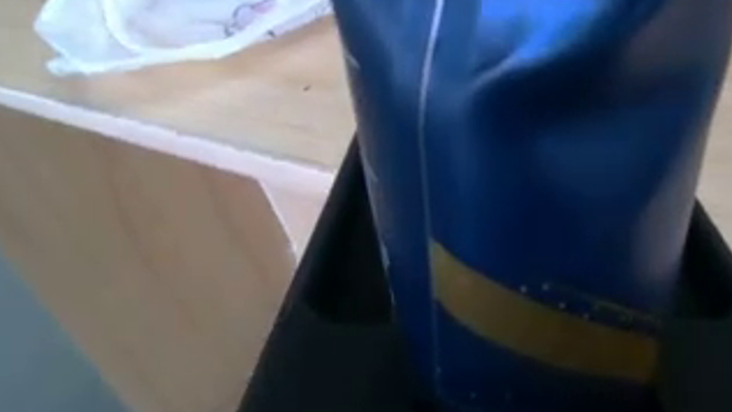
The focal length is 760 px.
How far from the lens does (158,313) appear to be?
1.327 meters

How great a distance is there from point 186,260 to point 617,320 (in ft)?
4.342

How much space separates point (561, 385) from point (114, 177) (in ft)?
3.989

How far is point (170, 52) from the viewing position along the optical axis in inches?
18.84

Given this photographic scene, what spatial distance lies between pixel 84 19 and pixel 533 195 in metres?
0.550

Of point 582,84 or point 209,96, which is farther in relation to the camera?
point 209,96

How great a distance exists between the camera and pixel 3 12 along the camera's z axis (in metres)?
0.736

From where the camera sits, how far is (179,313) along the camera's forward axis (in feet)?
4.487

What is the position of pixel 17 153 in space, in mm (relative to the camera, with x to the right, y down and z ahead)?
(-461, -73, 1057)

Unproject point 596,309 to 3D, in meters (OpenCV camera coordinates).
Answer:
(0.020, 0.009, 0.065)

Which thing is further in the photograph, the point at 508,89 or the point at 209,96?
the point at 209,96

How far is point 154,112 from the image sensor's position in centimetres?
47.2

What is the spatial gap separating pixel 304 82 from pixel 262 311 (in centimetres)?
109.3

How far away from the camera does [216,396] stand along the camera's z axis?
1.474 metres

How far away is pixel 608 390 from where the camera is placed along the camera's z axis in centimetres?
7.0

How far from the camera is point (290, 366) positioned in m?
0.077

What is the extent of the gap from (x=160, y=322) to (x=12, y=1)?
697 mm

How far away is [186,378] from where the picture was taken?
4.611ft

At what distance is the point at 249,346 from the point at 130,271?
0.307m

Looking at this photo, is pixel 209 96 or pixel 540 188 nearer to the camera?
pixel 540 188

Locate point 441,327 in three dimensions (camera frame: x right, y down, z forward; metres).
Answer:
(0.007, 0.011, 0.068)
